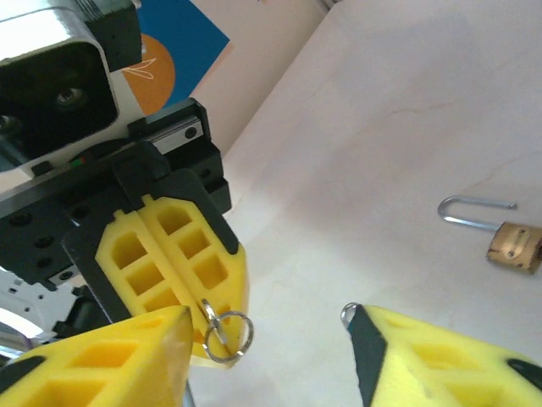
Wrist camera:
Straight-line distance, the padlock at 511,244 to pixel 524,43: 213 millimeters.
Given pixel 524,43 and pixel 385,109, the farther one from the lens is pixel 385,109.
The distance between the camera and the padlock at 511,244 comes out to 212 millimeters.
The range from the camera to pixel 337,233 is 353 millimeters.
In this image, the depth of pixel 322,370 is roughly 278 millimeters.
